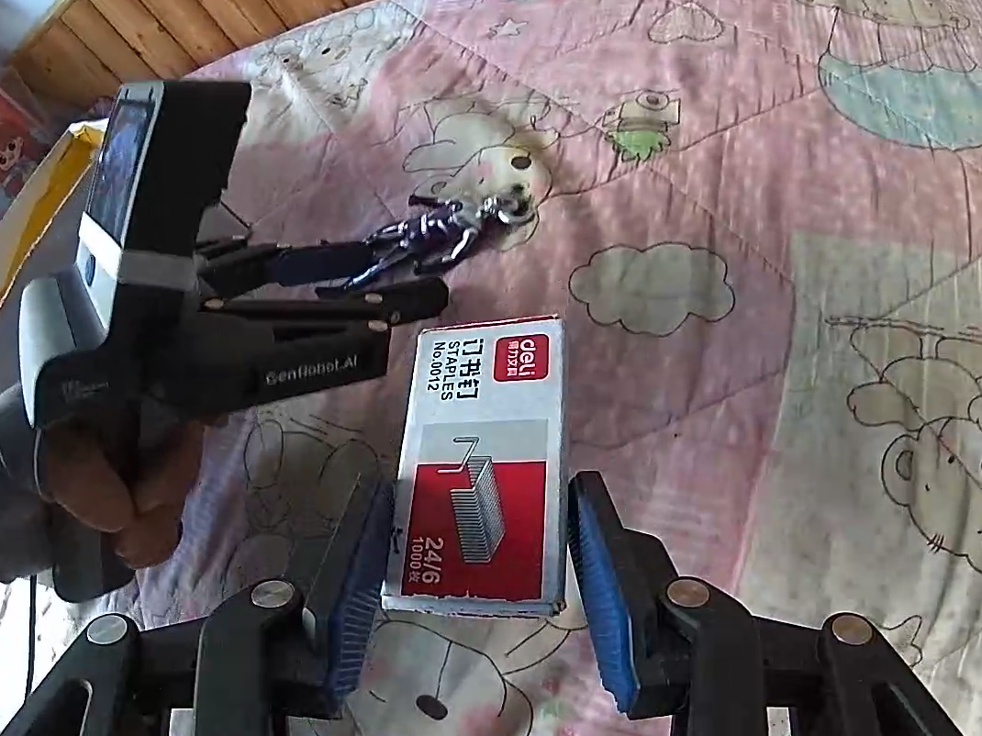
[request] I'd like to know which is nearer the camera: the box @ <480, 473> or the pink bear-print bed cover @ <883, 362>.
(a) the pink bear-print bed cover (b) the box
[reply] (b) the box
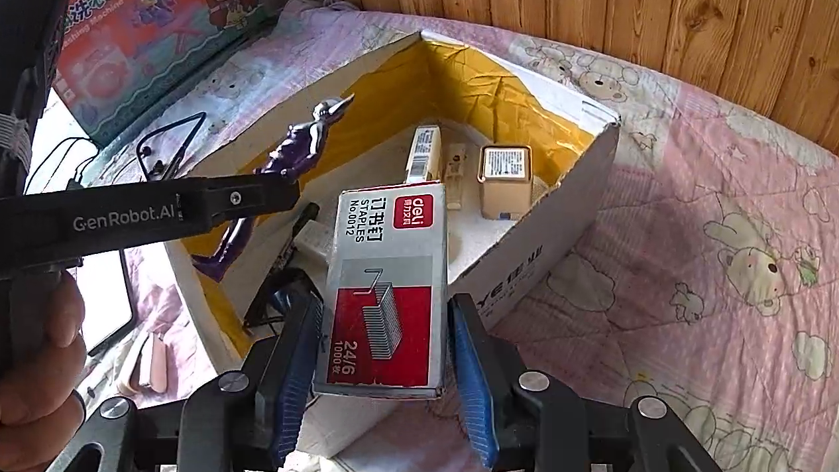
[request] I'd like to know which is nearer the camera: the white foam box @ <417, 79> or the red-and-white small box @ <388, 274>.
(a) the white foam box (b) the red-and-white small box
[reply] (b) the red-and-white small box
